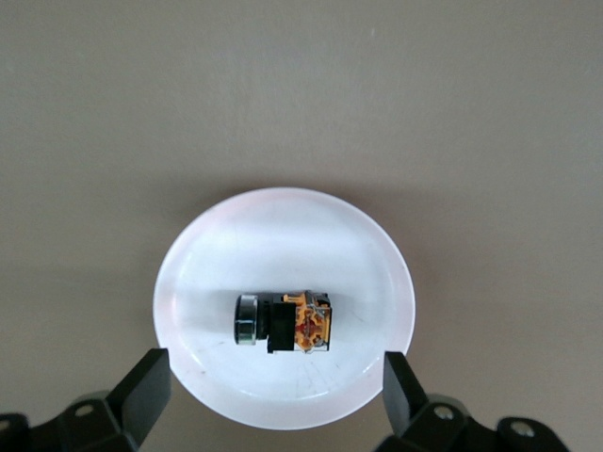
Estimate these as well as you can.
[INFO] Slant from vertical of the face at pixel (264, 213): 75 degrees
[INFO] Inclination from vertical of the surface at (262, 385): 79 degrees
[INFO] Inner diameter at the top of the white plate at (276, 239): 17.5 cm
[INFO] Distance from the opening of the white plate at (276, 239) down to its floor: 1.5 cm
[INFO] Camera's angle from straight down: 11 degrees
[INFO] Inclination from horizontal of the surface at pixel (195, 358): 27 degrees
